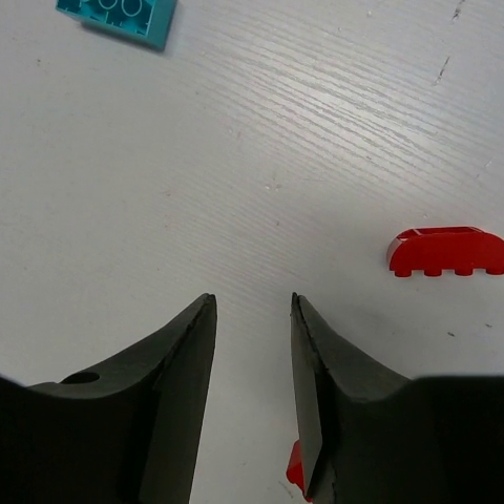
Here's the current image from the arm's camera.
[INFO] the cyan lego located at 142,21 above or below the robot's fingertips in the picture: Above
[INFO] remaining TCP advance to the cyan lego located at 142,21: 181 mm
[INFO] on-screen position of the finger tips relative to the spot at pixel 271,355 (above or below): Above
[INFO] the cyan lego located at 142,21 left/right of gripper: Left
